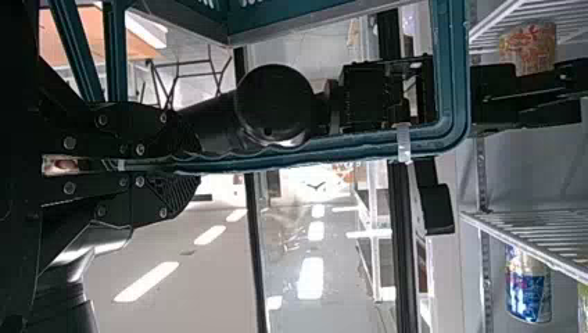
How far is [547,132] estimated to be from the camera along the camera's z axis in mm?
732

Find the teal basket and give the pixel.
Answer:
(454, 77)
